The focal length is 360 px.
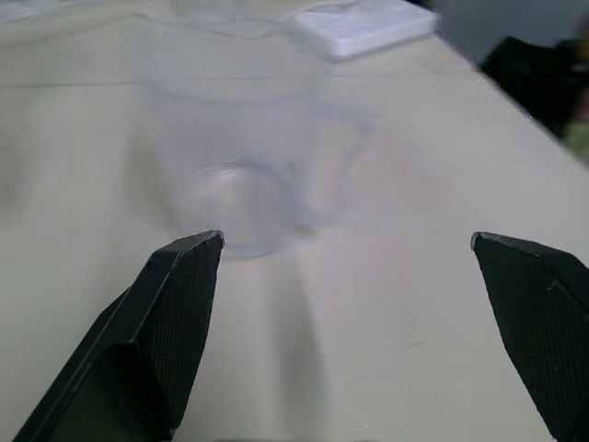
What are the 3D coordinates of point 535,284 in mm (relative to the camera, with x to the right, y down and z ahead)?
(51, 13, 74)

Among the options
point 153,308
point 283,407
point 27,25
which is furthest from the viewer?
point 27,25

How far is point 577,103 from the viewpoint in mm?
769

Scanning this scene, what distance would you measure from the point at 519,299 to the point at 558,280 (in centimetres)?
1.3

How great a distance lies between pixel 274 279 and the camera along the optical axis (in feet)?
0.654

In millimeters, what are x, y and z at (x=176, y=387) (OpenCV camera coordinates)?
(-21, 31, 68)

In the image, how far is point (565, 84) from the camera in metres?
0.861

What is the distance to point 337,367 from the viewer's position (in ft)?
0.559

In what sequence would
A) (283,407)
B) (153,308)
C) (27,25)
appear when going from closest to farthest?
(153,308) < (283,407) < (27,25)

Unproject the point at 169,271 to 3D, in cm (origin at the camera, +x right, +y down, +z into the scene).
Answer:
(-2.3, 1.0, 7.0)

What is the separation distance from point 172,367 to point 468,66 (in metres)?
0.492

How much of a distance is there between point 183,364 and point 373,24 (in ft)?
1.601

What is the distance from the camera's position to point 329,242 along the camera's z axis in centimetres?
22.1

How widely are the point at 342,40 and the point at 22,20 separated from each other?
1.150 ft

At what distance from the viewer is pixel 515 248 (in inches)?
3.24

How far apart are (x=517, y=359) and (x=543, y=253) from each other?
0.024m

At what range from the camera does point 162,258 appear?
7.3cm

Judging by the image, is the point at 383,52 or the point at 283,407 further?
the point at 383,52

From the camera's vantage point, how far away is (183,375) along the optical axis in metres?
0.071

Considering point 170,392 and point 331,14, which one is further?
point 331,14

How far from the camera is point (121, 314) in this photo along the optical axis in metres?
0.060

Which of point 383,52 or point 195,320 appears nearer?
point 195,320

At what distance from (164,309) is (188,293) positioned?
0.011 meters
